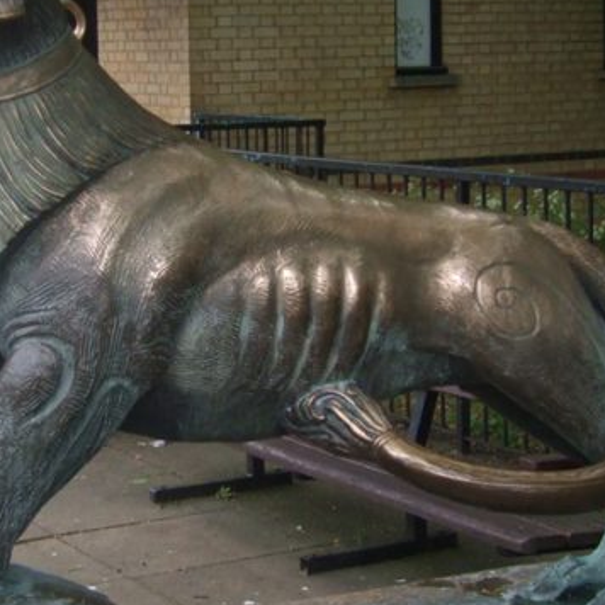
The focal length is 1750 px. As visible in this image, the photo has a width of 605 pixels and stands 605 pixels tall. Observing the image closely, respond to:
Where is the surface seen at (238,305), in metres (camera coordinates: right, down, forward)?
(-0.12, 0.00, 3.20)

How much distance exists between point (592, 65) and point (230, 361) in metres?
14.2

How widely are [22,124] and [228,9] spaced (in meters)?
11.7

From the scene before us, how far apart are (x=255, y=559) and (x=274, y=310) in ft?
12.4

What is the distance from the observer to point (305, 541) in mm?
7116

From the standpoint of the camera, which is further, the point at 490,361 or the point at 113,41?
the point at 113,41

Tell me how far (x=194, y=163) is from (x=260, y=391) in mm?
443

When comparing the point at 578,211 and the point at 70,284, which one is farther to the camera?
the point at 578,211

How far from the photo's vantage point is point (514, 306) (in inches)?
129

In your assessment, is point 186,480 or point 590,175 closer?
point 186,480

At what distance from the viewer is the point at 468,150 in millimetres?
16041

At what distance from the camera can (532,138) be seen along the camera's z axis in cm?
1650

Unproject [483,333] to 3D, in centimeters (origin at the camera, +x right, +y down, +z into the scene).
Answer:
(34, 6, 326)

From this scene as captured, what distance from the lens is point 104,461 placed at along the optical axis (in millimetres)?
8468

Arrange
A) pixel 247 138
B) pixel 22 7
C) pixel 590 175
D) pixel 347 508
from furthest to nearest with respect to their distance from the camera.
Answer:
pixel 590 175 > pixel 247 138 > pixel 347 508 > pixel 22 7

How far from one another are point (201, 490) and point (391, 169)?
1.70 metres

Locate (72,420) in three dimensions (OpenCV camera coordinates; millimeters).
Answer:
(-407, 209, 3080)

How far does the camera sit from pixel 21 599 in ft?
10.3

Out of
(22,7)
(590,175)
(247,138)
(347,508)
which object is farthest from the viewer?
(590,175)

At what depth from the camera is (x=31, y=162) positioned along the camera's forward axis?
10.1ft

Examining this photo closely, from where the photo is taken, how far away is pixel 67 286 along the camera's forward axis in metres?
3.08

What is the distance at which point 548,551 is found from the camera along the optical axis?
5.86 m

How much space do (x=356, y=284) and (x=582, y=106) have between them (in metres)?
14.0
